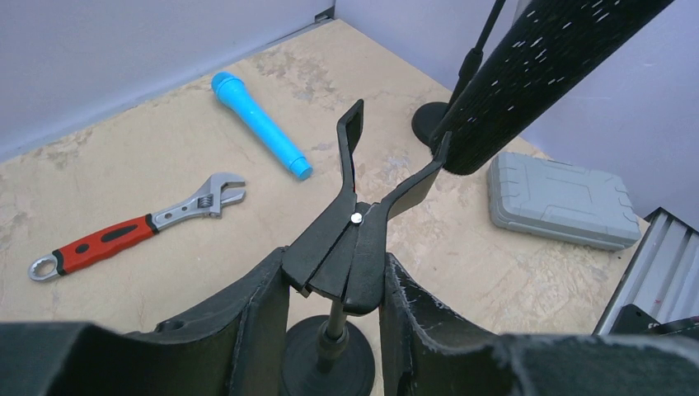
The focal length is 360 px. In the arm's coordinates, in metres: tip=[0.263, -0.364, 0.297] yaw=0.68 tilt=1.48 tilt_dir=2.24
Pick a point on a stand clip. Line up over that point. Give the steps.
Stand clip: at (353, 239)
Where the gripper would land: (335, 259)
Gap right in the picture ≈ 0.005 m
Gap up in the picture ≈ 0.000 m
Picture right, in the arm's axes = (cos(yaw), sin(yaw)) = (cos(0.68), sin(0.68)) = (0.778, 0.629)
Picture up, in the arm's axes = (-sin(yaw), cos(yaw)) = (-0.629, 0.778)
Move = gap right × picture right + gap up × picture up = 0.005 × (0.778, 0.629) + 0.000 × (-0.629, 0.778) = (0.004, 0.003) m
Goal = tip + move = (0.263, -0.364) + (0.004, 0.003) = (0.267, -0.361) m
Length of the move = √(0.004² + 0.003²) = 0.005 m
Lined up already (within 0.02 m)? 0.005 < 0.02, so yes
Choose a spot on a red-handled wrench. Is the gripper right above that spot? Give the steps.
Red-handled wrench: at (123, 235)
Where the gripper would land: (335, 259)
Gap right in the picture ≈ -0.248 m
Gap up in the picture ≈ 0.153 m
Picture right, in the arm's axes = (cos(yaw), sin(yaw)) = (cos(0.68), sin(0.68)) = (0.778, 0.629)
Picture up, in the arm's axes = (-sin(yaw), cos(yaw)) = (-0.629, 0.778)
Move = gap right × picture right + gap up × picture up = -0.248 × (0.778, 0.629) + 0.153 × (-0.629, 0.778) = (-0.289, -0.037) m
Goal = tip + move = (0.263, -0.364) + (-0.289, -0.037) = (-0.026, -0.401) m
Length of the move = √((-0.289)² + (-0.037)²) = 0.291 m
Lined up (within 0.02 m)? 0.291 ≥ 0.02, so no
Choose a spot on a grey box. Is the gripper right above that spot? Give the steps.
Grey box: at (560, 203)
Where the gripper would land: (335, 259)
Gap right in the picture ≈ 0.317 m
Gap up in the picture ≈ 0.220 m
Picture right, in the arm's axes = (cos(yaw), sin(yaw)) = (cos(0.68), sin(0.68)) = (0.778, 0.629)
Picture up, in the arm's axes = (-sin(yaw), cos(yaw)) = (-0.629, 0.778)
Move = gap right × picture right + gap up × picture up = 0.317 × (0.778, 0.629) + 0.220 × (-0.629, 0.778) = (0.108, 0.371) m
Goal = tip + move = (0.263, -0.364) + (0.108, 0.371) = (0.371, 0.007) m
Length of the move = √(0.108² + 0.371²) = 0.386 m
Lined up (within 0.02 m)? 0.386 ≥ 0.02, so no
